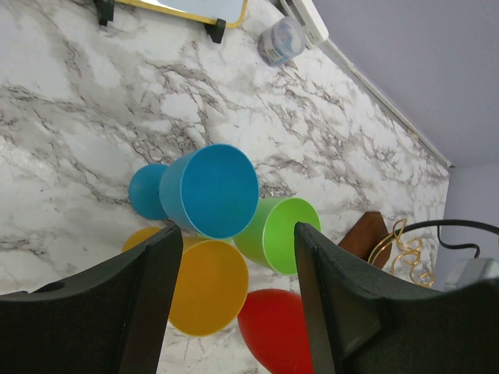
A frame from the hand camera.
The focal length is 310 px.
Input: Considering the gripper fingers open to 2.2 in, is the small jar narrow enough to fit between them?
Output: nope
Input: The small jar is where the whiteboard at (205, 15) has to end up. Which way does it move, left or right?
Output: right
